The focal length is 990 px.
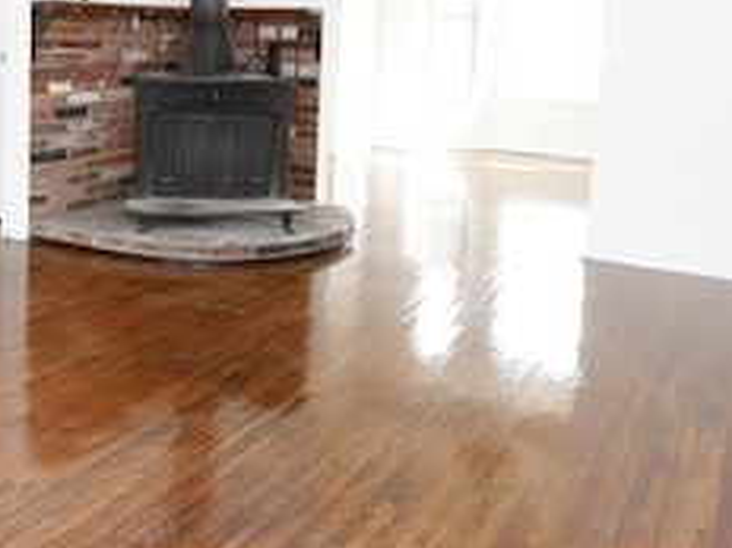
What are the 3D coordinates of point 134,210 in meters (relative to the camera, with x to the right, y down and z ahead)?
(-1.23, -0.33, 5.19)

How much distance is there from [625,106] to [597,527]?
3.25 m

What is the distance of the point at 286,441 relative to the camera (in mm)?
3048

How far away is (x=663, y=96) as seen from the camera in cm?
548

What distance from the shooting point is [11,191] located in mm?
5150

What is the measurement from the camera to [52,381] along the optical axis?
10.9ft

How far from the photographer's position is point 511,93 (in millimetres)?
9642

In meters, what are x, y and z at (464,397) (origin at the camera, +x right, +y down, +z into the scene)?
(0.29, 0.39, 3.53)

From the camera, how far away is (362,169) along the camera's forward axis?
27.4 feet

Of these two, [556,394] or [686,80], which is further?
[686,80]

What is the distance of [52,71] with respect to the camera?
5122 mm

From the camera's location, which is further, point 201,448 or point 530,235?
point 530,235

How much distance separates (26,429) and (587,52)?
7535mm

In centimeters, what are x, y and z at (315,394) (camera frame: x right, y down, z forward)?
(-19, 39, 343)

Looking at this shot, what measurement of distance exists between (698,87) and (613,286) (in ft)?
3.74

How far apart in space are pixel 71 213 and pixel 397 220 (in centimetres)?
204

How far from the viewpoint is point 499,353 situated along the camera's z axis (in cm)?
404

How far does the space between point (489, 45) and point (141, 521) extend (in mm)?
7791

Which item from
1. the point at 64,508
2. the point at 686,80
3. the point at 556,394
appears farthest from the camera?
the point at 686,80

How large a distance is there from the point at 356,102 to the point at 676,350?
5.36 metres

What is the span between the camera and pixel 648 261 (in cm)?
566

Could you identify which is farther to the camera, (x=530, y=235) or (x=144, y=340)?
(x=530, y=235)

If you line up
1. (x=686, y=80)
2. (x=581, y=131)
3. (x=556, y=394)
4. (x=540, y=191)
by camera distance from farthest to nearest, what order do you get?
(x=581, y=131)
(x=540, y=191)
(x=686, y=80)
(x=556, y=394)
